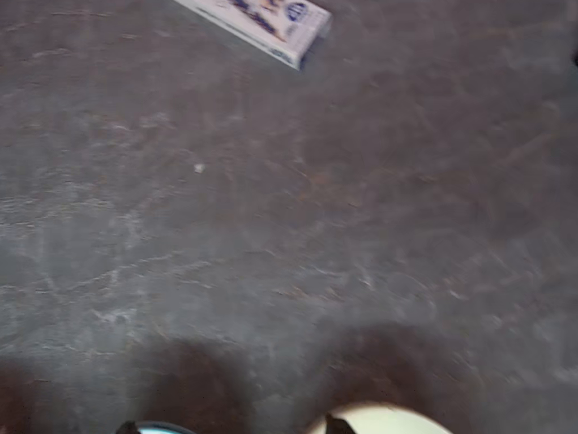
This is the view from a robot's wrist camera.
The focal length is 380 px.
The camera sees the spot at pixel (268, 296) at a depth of 11 inches.
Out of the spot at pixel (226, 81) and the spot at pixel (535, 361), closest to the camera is the spot at pixel (535, 361).
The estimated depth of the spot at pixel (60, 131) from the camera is 12 inches.
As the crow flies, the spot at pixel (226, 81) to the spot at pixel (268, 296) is 7 inches.
